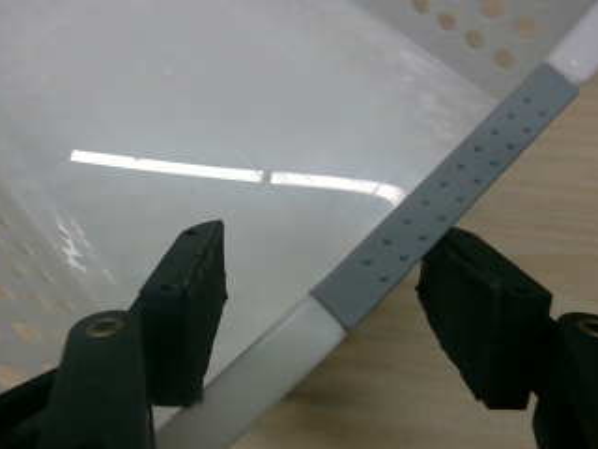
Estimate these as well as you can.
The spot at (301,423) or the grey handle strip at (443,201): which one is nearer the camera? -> the grey handle strip at (443,201)
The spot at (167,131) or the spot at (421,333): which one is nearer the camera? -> the spot at (421,333)
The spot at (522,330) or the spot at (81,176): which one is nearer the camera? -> the spot at (522,330)
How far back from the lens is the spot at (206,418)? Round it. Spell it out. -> seven centimetres
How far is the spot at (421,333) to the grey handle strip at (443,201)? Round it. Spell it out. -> nine centimetres
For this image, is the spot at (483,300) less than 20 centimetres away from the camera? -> yes
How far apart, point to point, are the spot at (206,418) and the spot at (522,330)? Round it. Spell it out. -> five centimetres
